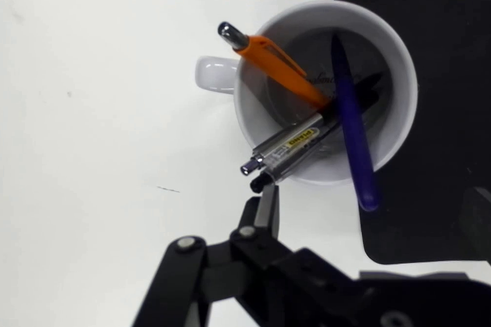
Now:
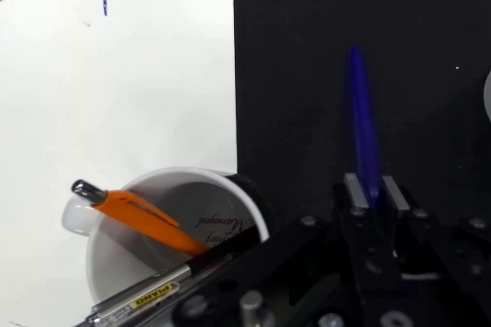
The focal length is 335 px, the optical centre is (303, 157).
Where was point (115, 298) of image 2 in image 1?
[268, 142]
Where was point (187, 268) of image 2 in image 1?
[320, 116]
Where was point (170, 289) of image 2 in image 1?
[312, 133]
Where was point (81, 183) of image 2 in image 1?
[226, 25]
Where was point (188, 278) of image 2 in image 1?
[323, 125]
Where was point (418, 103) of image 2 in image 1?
out of view
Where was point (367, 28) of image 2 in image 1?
out of view
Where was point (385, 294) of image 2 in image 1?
on the gripper
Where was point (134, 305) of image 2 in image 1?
[289, 145]
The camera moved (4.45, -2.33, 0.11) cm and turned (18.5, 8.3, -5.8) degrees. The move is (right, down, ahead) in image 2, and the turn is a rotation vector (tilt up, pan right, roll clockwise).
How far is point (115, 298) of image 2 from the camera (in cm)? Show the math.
Same point in image 1: (268, 142)
Lens distortion: small
Without the rotation = (268, 142) rotated by (-18.5, -8.3, 5.8) degrees = (211, 247)
Parallax in x = 211 - 115 = 96 px
Pixels from centre = 211 - 303 = -92 px
Depth = (focal length * move right - pixels from centre * move ahead) / parallax = (335 * 4.45 - (-92) * 0.11) / 96 = (1490.75 - (-10.12)) / 96 = 1500.87 / 96 = 15.6 cm
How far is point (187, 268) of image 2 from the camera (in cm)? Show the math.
Same point in image 1: (320, 116)
Lens distortion: small
Without the rotation = (320, 116) rotated by (-18.5, -8.3, 5.8) degrees = (269, 225)
Parallax in x = 269 - 187 = 82 px
Pixels from centre = 269 - 303 = -34 px
Depth = (focal length * move right - pixels from centre * move ahead) / parallax = (335 * 4.45 - (-34) * 0.11) / 82 = (1490.75 - (-3.74)) / 82 = 1494.49 / 82 = 18.2 cm
